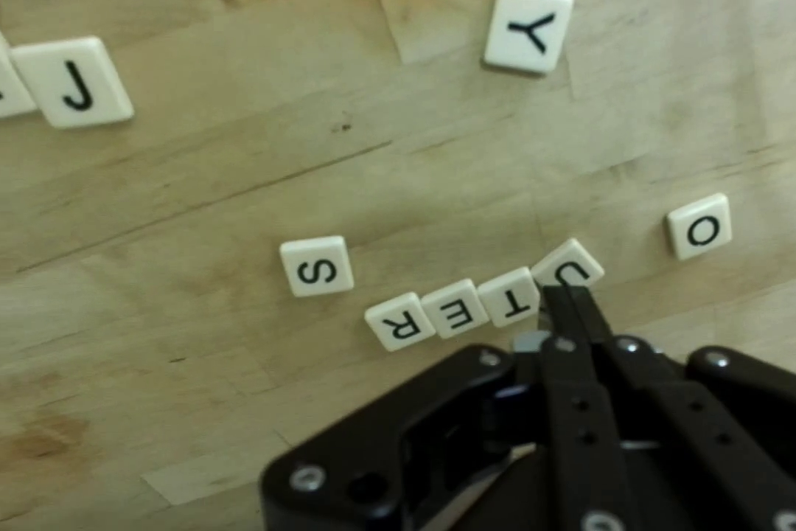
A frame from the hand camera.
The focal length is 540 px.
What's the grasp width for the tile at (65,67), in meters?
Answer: 0.020 meters
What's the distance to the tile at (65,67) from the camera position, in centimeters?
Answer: 12.3 centimeters
